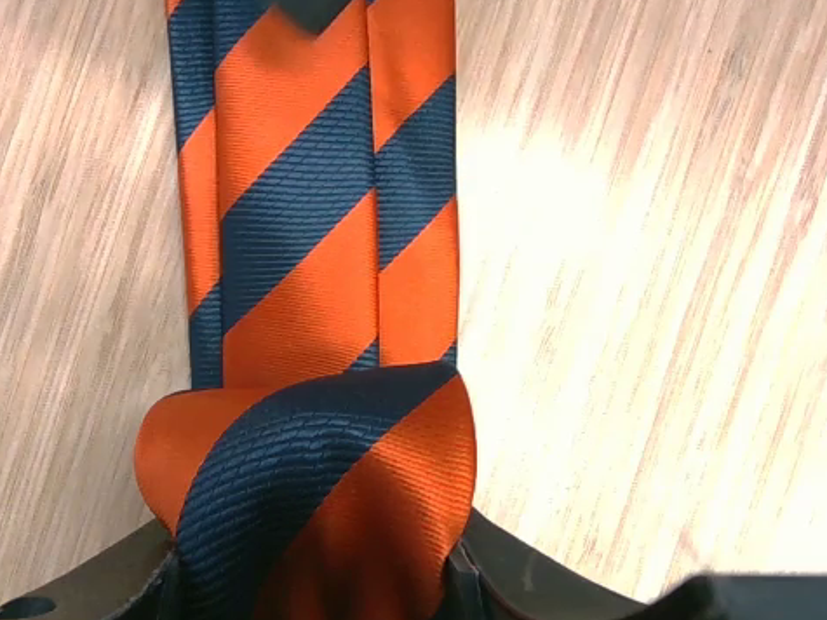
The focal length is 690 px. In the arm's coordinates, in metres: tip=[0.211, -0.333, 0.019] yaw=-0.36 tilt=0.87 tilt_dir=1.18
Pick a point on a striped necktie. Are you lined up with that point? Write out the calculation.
Striped necktie: at (309, 476)
Where the gripper would land if lowered vertically: (323, 475)
Offset right in the picture: about -0.004 m
Offset up in the picture: about 0.008 m
Picture right, in the arm's axes = (cos(yaw), sin(yaw)) = (cos(-0.36), sin(-0.36)) = (0.936, -0.352)
Picture up, in the arm's axes = (-sin(yaw), cos(yaw)) = (0.352, 0.936)
Move = offset right * picture right + offset up * picture up = -0.004 * (0.936, -0.352) + 0.008 * (0.352, 0.936) = (-0.001, 0.009) m
New position = tip + move = (0.211, -0.333) + (-0.001, 0.009) = (0.210, -0.324) m
Distance to move = sqrt((-0.001)^2 + 0.009^2) = 0.009 m
Lined up (within 0.02 m)? 0.009 < 0.02, so yes
